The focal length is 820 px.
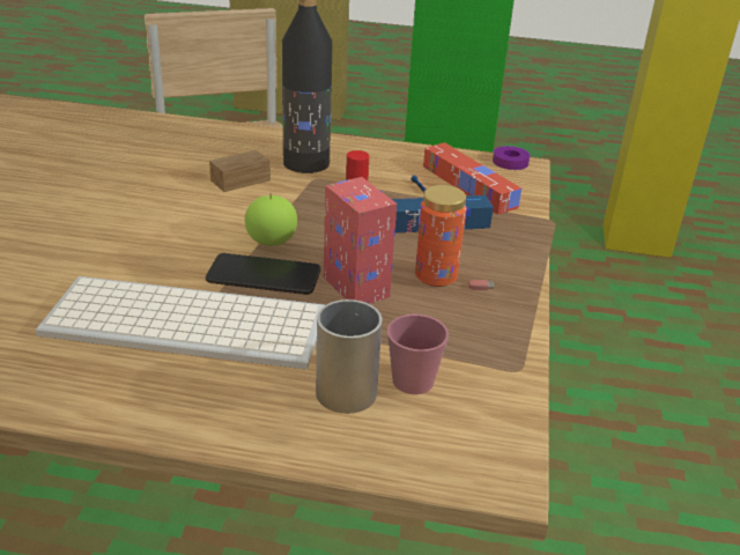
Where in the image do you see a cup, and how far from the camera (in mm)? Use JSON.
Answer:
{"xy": [415, 363], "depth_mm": 977}

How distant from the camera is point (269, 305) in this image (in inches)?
44.40

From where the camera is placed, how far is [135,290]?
1143 millimetres

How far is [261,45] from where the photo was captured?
108.58 inches

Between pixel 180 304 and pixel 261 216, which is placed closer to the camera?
pixel 180 304

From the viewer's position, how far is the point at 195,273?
121.9 centimetres

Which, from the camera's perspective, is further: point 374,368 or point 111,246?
point 111,246

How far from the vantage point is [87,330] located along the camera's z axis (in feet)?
3.503

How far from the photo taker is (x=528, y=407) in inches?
39.52

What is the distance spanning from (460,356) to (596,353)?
5.472 ft

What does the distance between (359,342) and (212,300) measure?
29.6 centimetres

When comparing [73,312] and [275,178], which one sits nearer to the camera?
[73,312]

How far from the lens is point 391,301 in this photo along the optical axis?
46.51 inches

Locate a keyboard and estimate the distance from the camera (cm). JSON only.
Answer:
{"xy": [185, 322], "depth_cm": 108.8}

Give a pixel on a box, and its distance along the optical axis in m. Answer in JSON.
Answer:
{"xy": [359, 239], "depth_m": 1.102}

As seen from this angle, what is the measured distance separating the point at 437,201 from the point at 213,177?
0.493m

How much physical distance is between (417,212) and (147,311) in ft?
1.527

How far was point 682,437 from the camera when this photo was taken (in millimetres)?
2320

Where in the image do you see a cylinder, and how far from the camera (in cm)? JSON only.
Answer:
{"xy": [357, 164], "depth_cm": 146.1}

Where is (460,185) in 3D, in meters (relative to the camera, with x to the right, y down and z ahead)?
(0.163, -0.165, 1.482)

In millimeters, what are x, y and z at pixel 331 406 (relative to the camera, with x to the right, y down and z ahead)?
(-46, 153, 978)
